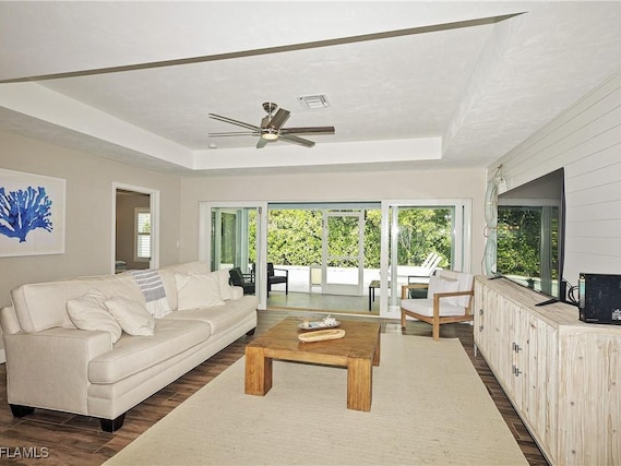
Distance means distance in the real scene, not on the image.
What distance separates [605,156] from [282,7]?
7.26 feet

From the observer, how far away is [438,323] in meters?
4.53

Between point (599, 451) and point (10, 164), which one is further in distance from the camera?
point (10, 164)

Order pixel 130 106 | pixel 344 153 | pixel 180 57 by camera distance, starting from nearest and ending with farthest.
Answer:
pixel 180 57
pixel 130 106
pixel 344 153

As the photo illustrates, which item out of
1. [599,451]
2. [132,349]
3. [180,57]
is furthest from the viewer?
[132,349]

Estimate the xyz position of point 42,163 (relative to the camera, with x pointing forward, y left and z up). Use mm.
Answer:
(4257, 3176, 828)

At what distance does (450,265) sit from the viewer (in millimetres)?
5734

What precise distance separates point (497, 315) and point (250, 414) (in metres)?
2.30

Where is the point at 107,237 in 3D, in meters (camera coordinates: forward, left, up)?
(5.16, 2.93, -0.06)

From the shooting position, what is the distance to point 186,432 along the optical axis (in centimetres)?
246

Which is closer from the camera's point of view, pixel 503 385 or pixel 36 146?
pixel 503 385

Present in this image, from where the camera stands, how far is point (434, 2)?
1.58 meters

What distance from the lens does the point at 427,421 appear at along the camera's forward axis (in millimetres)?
2573

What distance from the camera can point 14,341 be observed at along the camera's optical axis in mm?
2648

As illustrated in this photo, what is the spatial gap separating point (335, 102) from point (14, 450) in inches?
146

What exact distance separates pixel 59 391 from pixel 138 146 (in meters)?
3.17

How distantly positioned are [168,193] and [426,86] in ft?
16.5

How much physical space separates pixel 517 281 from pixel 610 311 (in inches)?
64.6

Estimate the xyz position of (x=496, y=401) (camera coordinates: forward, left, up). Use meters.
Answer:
(2.91, -1.58, -1.43)

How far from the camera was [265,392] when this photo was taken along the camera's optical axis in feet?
9.96

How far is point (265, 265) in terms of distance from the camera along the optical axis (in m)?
6.60

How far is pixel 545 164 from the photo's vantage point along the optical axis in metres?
3.20

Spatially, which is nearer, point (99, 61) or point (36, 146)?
point (99, 61)
